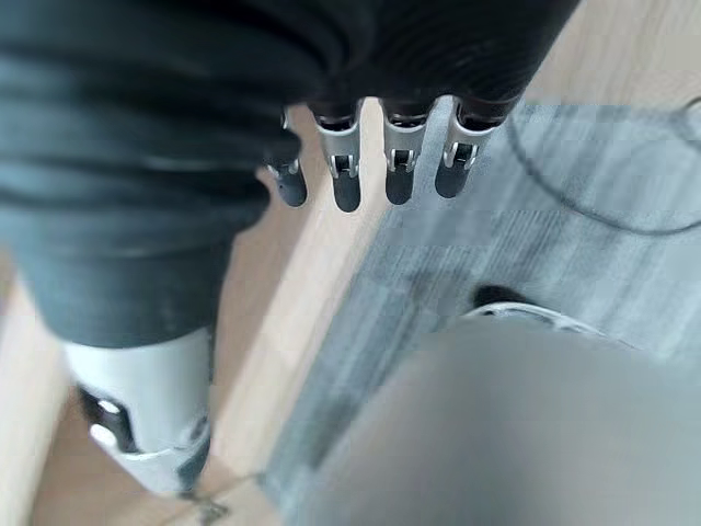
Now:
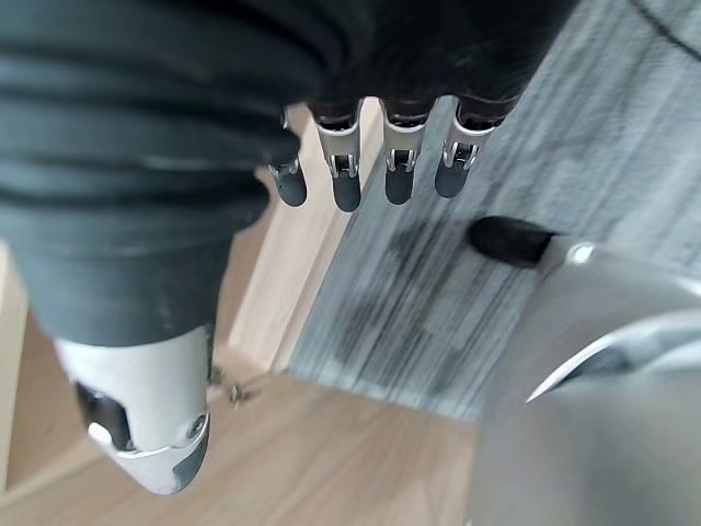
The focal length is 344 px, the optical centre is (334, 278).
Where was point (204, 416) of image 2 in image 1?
on the gripper
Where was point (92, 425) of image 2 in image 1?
on the gripper
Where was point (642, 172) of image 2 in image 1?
[565, 311]
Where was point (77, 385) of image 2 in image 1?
on the gripper
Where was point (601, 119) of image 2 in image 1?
[527, 265]
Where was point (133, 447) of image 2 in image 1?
on the gripper
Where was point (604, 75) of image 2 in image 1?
[527, 228]
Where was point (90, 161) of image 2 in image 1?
on the gripper
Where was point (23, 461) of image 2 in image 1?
out of view
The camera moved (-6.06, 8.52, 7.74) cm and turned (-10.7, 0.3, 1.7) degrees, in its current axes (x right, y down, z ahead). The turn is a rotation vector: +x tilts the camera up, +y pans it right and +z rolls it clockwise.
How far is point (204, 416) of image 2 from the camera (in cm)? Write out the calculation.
In image 1: it moves with the camera, so can't triangulate
Depth ≈ 6.7 cm
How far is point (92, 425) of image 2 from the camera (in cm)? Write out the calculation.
In image 1: it moves with the camera, so can't triangulate
Depth ≈ 5.3 cm
